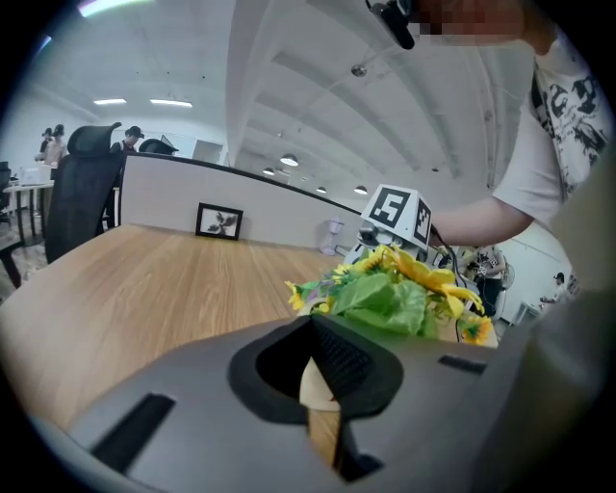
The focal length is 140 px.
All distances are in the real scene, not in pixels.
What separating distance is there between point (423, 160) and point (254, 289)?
538.3cm

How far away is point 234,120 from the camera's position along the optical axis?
7.092 ft

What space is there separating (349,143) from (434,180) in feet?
10.121

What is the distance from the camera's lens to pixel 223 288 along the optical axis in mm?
234

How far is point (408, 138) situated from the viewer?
279.5cm

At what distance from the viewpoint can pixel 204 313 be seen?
0.166 metres

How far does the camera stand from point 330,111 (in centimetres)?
274.4

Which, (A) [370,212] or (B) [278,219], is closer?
(A) [370,212]

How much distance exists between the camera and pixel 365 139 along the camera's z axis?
346.8 cm

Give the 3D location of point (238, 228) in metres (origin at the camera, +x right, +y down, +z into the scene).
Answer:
(-0.256, -0.059, 0.492)

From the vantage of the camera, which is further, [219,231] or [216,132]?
[216,132]

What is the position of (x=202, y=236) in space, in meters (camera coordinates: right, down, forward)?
(-0.367, -0.030, 0.435)

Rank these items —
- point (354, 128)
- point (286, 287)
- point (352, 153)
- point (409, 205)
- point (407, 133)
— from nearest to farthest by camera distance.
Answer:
1. point (409, 205)
2. point (286, 287)
3. point (407, 133)
4. point (354, 128)
5. point (352, 153)

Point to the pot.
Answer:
[315,387]

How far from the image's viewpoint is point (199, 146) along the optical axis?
3154 millimetres

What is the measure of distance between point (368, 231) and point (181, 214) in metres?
0.569

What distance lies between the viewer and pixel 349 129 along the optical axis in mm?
3250

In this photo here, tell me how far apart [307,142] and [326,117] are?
1.384 meters
